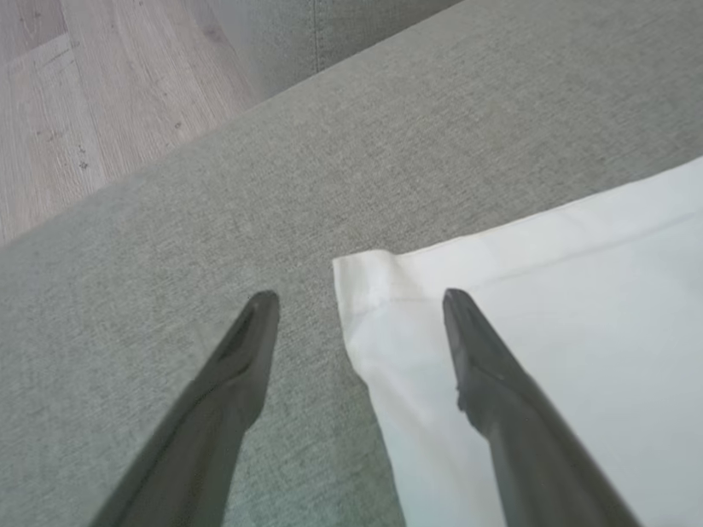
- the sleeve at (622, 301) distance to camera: 113 mm.
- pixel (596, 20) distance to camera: 167 mm.
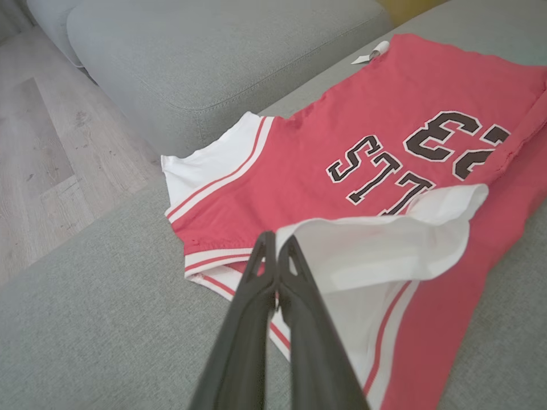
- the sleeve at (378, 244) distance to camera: 119 mm.
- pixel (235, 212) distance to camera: 238 mm.
